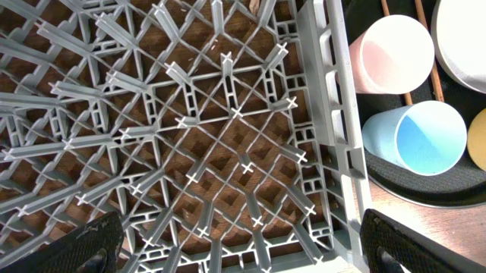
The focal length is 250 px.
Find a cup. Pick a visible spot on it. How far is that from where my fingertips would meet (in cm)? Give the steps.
Where the fingertips would meet: at (240, 224), depth ≈ 9.5 cm
Cup: at (414, 133), depth ≈ 29.7 cm
Ahead = object depth - fingertip depth = 29.7 - 9.5 = 20.2 cm
Right of the fingertips ≈ 20.8 cm
Down from the fingertips ≈ -3.8 cm
Total distance = √(ahead² + right² + down²) = √(20.2² + 20.8² + (-3.8)²) = 29.2 cm
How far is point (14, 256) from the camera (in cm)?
26.8
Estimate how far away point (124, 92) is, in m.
0.302
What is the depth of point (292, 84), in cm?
31.6
